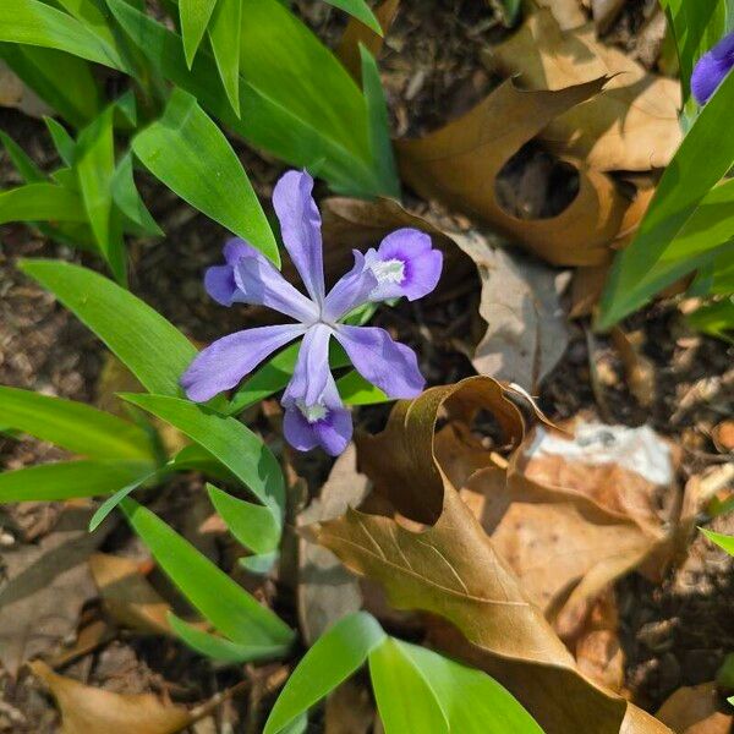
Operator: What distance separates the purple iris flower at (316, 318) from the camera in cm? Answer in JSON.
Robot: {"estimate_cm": 33.5}
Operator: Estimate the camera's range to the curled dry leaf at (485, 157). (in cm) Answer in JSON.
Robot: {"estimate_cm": 37.0}
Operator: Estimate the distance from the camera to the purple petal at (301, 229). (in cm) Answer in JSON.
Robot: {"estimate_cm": 32.8}
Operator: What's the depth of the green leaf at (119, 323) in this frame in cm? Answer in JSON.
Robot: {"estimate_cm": 33.2}
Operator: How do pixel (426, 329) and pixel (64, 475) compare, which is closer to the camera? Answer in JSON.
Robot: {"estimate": "pixel (64, 475)"}
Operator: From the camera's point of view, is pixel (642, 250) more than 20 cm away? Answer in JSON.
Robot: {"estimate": true}
